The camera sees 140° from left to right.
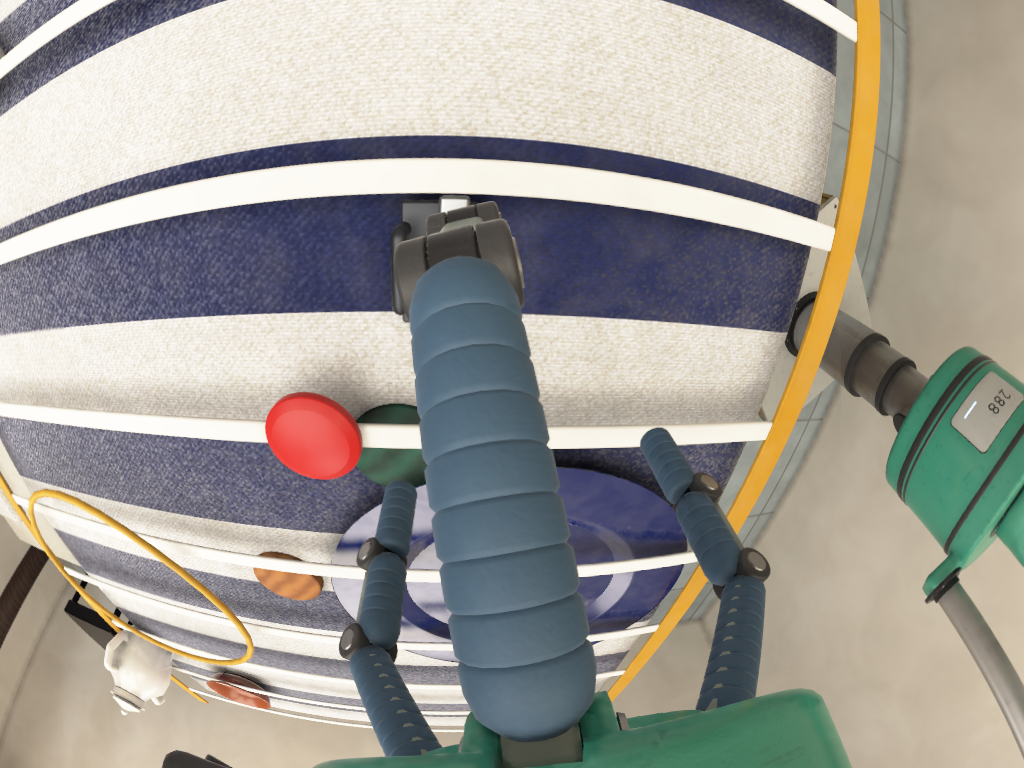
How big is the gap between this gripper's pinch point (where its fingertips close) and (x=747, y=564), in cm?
11.2

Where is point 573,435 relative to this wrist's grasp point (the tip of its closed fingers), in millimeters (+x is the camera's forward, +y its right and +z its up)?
(186, 53, -36)

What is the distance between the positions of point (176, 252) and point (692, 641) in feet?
10.129

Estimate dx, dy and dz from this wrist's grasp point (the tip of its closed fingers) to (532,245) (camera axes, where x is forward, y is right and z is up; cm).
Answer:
(14.7, 1.6, 11.9)

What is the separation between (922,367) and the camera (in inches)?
39.92

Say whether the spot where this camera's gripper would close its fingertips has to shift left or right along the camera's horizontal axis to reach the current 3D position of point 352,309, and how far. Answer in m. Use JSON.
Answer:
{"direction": "left", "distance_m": 0.135}

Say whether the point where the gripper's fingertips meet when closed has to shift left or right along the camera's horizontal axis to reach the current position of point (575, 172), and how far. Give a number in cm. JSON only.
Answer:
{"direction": "right", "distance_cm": 4.2}

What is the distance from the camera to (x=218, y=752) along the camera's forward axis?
1259mm

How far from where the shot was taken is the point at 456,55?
240 millimetres

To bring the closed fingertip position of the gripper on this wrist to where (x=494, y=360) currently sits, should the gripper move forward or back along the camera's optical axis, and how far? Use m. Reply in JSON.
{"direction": "back", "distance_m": 0.128}

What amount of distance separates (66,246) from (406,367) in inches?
16.66

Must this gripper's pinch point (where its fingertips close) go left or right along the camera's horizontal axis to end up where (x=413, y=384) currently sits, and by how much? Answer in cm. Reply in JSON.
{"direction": "left", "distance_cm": 9.0}

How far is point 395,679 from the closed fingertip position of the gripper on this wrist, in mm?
116

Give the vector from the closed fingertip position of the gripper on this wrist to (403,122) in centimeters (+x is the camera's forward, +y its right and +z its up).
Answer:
(8.7, -8.1, 20.3)

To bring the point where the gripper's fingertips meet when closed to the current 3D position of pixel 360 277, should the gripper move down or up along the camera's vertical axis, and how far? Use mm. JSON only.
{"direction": "up", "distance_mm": 96}

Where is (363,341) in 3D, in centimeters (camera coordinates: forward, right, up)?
(34.9, -13.0, 3.7)

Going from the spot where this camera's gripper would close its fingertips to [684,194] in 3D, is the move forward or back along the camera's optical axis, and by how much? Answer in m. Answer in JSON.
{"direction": "forward", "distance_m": 0.088}

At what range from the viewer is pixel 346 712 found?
0.887m

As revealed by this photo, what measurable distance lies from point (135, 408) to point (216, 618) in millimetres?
401

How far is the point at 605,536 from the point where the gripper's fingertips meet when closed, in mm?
389
